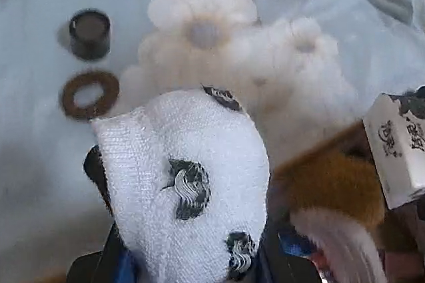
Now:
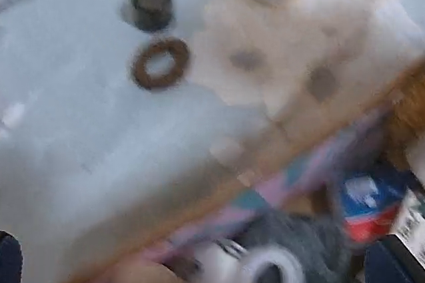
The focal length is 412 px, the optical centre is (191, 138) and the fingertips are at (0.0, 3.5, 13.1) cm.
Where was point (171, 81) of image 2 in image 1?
[96, 113]
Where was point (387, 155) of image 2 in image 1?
[291, 217]
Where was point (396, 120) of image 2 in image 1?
[306, 188]
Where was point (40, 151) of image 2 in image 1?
out of view
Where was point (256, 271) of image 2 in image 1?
out of view
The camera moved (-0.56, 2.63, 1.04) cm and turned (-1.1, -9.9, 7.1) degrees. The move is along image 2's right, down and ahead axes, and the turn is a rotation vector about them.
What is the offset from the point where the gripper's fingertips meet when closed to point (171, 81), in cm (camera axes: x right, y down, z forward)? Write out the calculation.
In image 1: (96, 113)
Lens distortion: small
Corrected for the turn = (96, 113) rotated by (1.1, 9.9, -7.1) degrees = (166, 113)
Shift in y = 113 - 81 = 32 px
Pixels from centre = 113 - 138 = -25 px
Depth = (focal length * move down - pixels from centre * move ahead) / shift = (412 * 2.63 - (-25) * 1.04) / 32 = (1083.56 - (-26)) / 32 = 1109.56 / 32 = 34.7 cm
Right of the camera = (x - centre x) * depth / focal length = (171 - 191) * 34.7 / 412 = -1.7 cm
Down from the camera = (y - centre y) * depth / focal length = (81 - 138) * 34.7 / 412 = -4.8 cm
From the fingertips = (right, down, depth) - fingertips = (-1.7, -4.8, 34.7) - (0.0, 3.5, 13.1) = (-1.7, -8.3, 21.6) cm
If I closed now, would that point be between the fingertips? no
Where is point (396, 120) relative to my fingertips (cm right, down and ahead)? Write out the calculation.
In image 1: (306, 188)
Lens distortion: noticeable, but triangulation still works here
Corrected for the turn = (306, 188) rotated by (1.1, 9.9, -7.1) degrees = (392, 163)
Shift in y = 163 - 120 = 43 px
Pixels from centre = 163 - 138 = 25 px
Depth = (focal length * move down - pixels from centre * move ahead) / shift = (412 * 2.63 - 25 * 1.04) / 43 = (1083.56 - 26) / 43 = 1057.56 / 43 = 24.6 cm
Right of the camera ≈ 13.4 cm
Down from the camera ≈ -1.2 cm
From the fingertips = (right, down, depth) - fingertips = (13.4, -1.2, 24.6) - (0.0, 3.5, 13.1) = (13.4, -4.7, 11.5) cm
If I closed now, would that point be between the fingertips? no
